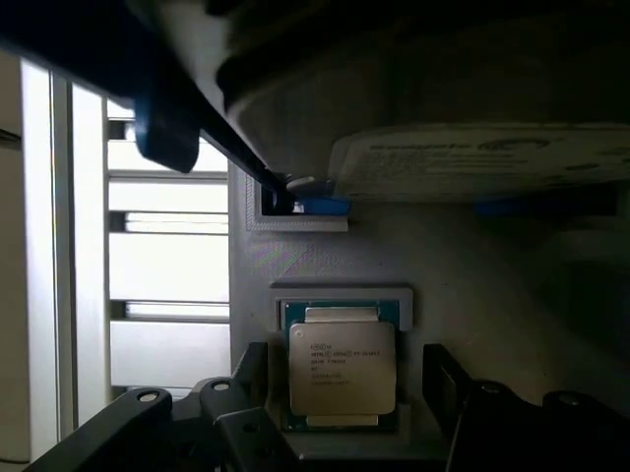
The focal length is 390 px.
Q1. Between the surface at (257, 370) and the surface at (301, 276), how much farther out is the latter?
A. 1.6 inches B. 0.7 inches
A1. A

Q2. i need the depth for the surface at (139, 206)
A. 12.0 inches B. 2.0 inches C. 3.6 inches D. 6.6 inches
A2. D

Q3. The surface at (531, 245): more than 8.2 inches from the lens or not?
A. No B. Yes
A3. A

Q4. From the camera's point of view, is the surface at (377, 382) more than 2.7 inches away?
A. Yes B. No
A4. A

